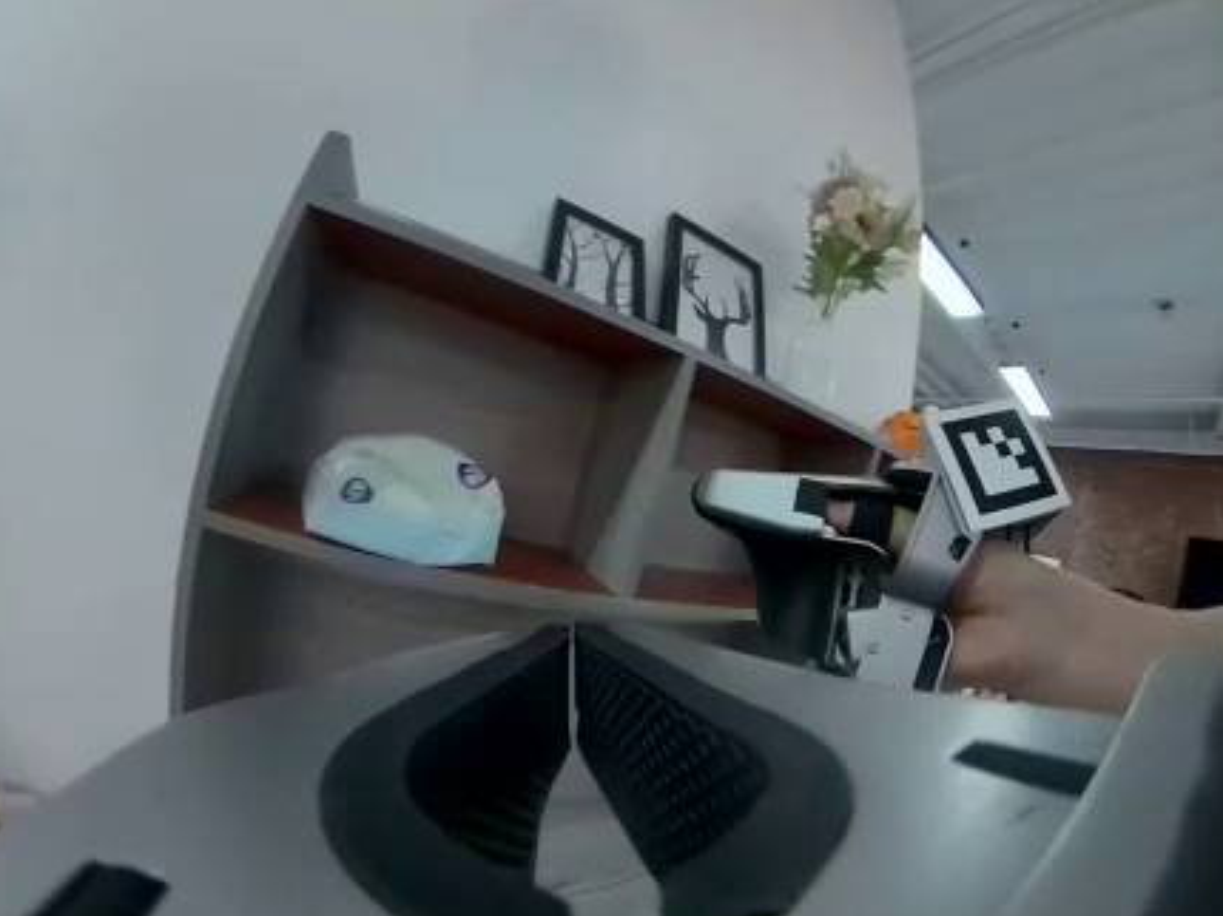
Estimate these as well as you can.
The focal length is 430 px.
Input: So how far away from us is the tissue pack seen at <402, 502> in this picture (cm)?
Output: 28 centimetres.
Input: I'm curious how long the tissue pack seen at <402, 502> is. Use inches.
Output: 5 inches.
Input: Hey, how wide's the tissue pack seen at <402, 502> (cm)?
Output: 9 centimetres.
